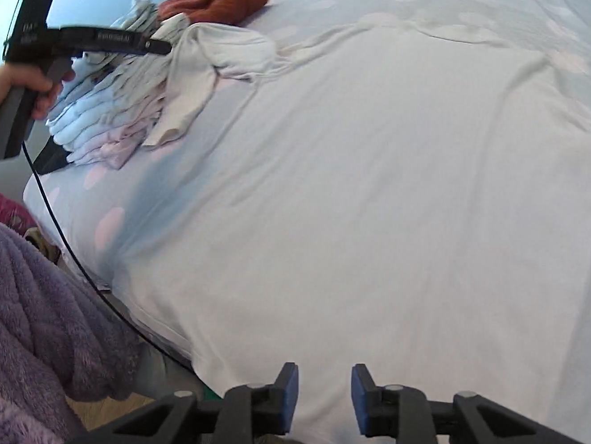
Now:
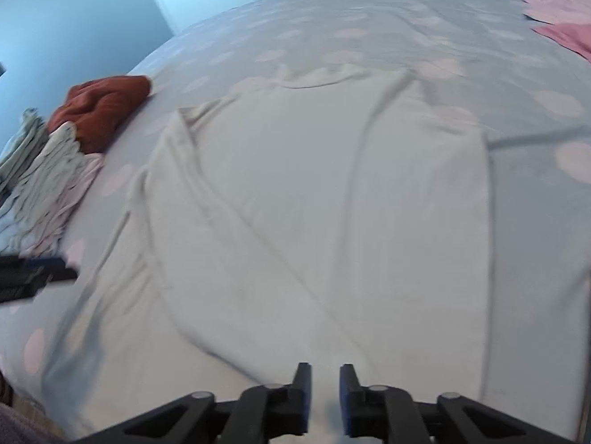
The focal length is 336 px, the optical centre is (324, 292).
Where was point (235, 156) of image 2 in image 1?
[368, 83]
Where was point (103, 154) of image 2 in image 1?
hidden
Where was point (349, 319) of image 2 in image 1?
[471, 263]
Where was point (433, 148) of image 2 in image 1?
[560, 135]
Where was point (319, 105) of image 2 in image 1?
[456, 59]
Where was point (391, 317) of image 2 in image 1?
[507, 272]
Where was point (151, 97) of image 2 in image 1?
[270, 7]
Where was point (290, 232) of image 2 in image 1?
[424, 169]
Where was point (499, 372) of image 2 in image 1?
[580, 350]
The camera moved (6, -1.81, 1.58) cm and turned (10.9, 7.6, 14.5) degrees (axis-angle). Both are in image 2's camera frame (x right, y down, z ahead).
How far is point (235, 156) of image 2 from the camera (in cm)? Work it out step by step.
In image 1: (368, 83)
Lens distortion: too large to triangulate
Estimated depth ≈ 39.0 cm
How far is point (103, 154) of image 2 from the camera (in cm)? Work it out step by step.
In image 1: hidden, so can't triangulate
Estimated depth ≈ 54.9 cm
